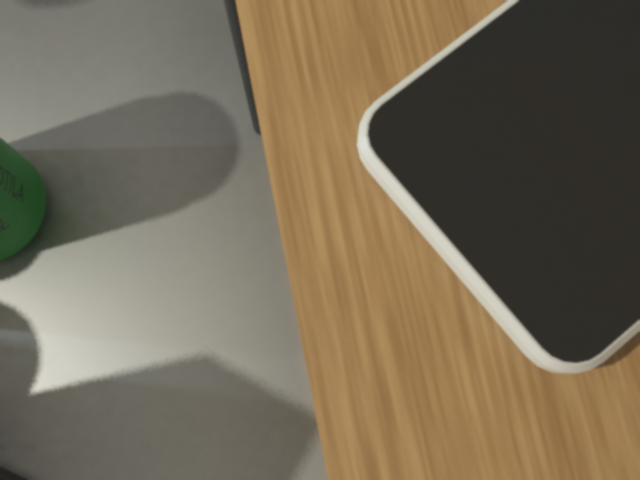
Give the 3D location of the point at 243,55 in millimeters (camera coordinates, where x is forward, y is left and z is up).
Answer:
(343, 36, 87)

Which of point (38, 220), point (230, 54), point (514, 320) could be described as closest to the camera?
point (514, 320)

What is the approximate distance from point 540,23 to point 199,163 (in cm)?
30.2

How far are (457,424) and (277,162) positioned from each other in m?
0.071

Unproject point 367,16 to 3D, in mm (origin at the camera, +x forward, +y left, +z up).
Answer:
(176, -12, 54)

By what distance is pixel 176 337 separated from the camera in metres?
0.419

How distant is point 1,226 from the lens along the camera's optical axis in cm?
38.8

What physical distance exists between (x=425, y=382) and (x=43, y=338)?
1.049 ft

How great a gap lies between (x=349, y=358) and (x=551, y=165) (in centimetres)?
6.1

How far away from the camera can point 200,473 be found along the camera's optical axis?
40.3 centimetres

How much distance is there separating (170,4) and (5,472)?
0.296 metres

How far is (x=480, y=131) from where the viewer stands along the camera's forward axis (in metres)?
0.161

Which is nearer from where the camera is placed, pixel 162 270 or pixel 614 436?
pixel 614 436

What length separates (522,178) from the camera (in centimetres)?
15.9

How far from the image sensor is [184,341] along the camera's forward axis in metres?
0.418

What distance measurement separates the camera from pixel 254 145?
1.458ft

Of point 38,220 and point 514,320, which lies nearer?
point 514,320

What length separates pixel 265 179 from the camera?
0.440 m

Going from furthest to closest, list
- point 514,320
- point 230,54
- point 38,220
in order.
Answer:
point 230,54 > point 38,220 > point 514,320

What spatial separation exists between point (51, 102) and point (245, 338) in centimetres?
19.1

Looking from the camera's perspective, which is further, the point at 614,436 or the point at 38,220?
the point at 38,220

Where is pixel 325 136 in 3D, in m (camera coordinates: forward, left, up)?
(0.169, -0.001, 0.024)

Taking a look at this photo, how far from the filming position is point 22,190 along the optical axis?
396 mm
